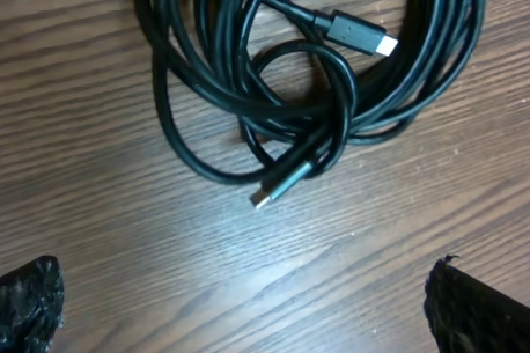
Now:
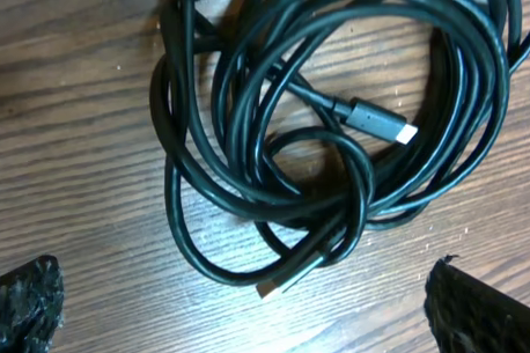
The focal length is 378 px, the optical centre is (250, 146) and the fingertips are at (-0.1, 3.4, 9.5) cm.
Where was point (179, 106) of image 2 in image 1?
[162, 6]
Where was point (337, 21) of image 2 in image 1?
out of view
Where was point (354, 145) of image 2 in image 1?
[336, 55]
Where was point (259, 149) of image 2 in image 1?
[243, 58]
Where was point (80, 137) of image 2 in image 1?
[77, 59]
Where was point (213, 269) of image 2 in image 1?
[205, 168]
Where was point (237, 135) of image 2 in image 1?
[221, 43]
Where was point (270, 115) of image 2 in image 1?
[250, 23]
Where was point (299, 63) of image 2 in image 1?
out of view
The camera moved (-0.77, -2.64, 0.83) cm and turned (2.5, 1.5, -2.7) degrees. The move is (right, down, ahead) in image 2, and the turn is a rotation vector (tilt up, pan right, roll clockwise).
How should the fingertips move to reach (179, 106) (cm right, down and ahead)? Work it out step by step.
Match in image 1: (162, 6)
Lens distortion: small
Corrected for the turn = (162, 6) rotated by (-2.5, -1.5, 2.7) degrees = (159, 20)
Shift in y = 20 - 106 = -86 px
Pixels from centre = 20 - 146 = -126 px
Depth = (focal length * move down - pixels from centre * move ahead) / shift = (378 * (-2.64) - (-126) * 0.83) / (-86) = (-997.92 - (-104.58)) / (-86) = -893.34 / (-86) = 10.4 cm
Right of the camera = (x - centre x) * depth / focal length = (179 - 250) * 10.4 / 378 = -2.0 cm
Down from the camera = (y - centre y) * depth / focal length = (106 - 146) * 10.4 / 378 = -1.1 cm
From the fingertips = (right, down, depth) - fingertips = (-2.0, -1.1, 10.4) - (-0.1, 3.4, 9.5) = (-1.9, -4.5, 0.9) cm
Between the fingers? no
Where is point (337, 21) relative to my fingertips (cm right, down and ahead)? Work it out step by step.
Match in image 1: out of view, so can't triangulate
Depth by eye: about 11.0 cm
Right of the camera = (x - centre x) * depth / focal length = (337 - 250) * 11.0 / 378 = 2.5 cm
Down from the camera = (y - centre y) * depth / focal length = (21 - 146) * 11.0 / 378 = -3.6 cm
From the fingertips = (right, down, depth) - fingertips = (2.5, -3.6, 11.0) - (-0.1, 3.4, 9.5) = (2.6, -7.0, 1.5) cm
Between the fingers? no
